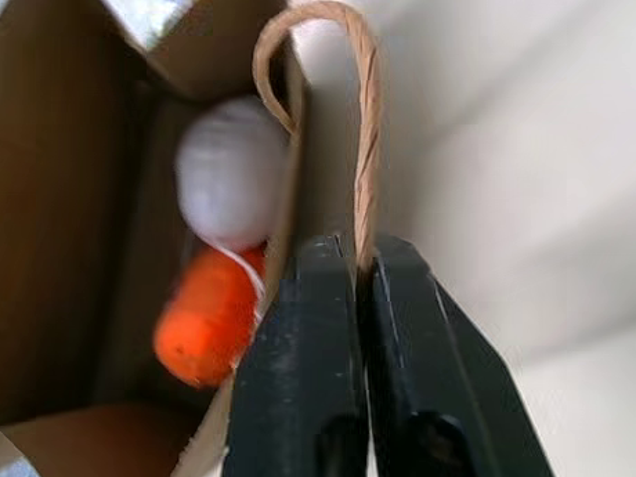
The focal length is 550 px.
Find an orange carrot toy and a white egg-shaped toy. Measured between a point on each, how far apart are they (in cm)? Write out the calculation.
Orange carrot toy: pixel (205, 328), depth ≈ 24.3 cm
White egg-shaped toy: pixel (232, 150), depth ≈ 24.7 cm
Offset across the image ≈ 8.1 cm
Depth offset = 24.7 − 24.3 = 0.4 cm
Total distance = √(offset across the image² + depth offset²) = √(8.1² + 0.4²) = 8.1 cm
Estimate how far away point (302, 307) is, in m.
0.07
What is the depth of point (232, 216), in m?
0.24
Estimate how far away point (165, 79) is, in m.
0.30
